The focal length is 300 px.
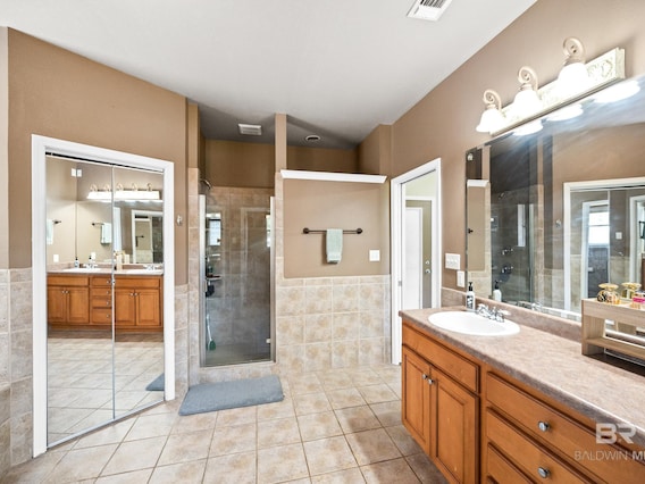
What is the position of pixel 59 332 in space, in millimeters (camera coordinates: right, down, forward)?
(-1813, 622, 2056)

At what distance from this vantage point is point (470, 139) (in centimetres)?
210

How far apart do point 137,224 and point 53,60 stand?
3.92 feet

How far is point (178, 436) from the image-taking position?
2.13 meters

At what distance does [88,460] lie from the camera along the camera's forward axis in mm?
1894

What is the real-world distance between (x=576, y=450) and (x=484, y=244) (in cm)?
132

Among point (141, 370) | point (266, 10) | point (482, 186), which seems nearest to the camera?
point (266, 10)

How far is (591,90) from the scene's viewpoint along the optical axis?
1339mm

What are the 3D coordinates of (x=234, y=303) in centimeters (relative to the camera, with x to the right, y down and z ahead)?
(-102, 72, 343)

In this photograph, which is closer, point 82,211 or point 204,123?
point 82,211

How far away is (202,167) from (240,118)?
768 millimetres

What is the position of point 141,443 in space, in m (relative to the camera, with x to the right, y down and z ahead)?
(-1.25, 1.40, 2.06)

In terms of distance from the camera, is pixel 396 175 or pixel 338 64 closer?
pixel 338 64

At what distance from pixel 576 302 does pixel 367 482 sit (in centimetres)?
149

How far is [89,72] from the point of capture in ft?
7.08

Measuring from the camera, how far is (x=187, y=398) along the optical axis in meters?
2.61

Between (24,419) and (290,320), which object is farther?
(290,320)

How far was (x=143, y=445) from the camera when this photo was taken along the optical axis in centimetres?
203

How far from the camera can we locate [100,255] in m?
2.27

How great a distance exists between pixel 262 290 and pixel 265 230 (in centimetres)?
68

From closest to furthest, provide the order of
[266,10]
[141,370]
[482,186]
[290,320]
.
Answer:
[266,10], [482,186], [141,370], [290,320]

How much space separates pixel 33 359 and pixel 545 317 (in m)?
3.08

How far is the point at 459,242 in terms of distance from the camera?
2.22 metres
